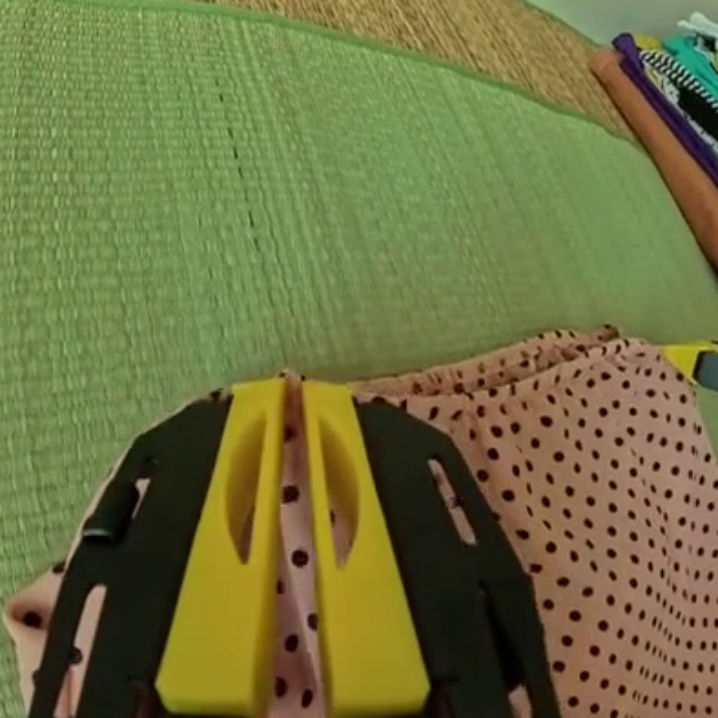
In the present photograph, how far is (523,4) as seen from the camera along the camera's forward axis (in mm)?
957

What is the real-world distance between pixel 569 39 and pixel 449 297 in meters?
0.972

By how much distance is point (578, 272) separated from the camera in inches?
23.73

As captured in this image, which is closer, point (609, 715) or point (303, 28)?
point (609, 715)

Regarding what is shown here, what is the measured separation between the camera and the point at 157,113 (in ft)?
1.223

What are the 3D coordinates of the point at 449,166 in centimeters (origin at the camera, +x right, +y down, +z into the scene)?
(10.1, -20.8, 53.9)

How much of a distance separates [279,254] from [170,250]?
83 millimetres

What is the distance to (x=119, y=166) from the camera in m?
0.339

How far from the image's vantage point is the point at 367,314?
1.316 feet

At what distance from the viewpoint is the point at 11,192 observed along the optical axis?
287mm

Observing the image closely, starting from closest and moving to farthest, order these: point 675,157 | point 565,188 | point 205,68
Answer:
point 205,68 < point 565,188 < point 675,157

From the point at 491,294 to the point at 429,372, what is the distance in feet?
0.465

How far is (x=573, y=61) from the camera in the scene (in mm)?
950

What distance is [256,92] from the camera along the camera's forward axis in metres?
0.433

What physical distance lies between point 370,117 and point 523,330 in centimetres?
26.4

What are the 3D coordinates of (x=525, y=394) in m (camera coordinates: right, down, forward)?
(0.143, 0.028, 0.429)

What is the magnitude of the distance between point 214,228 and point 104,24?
0.247 meters

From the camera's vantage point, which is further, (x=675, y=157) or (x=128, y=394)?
(x=675, y=157)

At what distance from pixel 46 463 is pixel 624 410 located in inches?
19.63

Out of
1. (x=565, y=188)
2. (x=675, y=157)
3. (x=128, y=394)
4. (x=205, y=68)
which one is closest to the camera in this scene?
(x=128, y=394)

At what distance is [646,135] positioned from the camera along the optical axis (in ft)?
3.095

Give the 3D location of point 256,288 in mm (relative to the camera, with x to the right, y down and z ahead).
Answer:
(-72, -50, 359)

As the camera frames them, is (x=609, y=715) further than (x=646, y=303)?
No
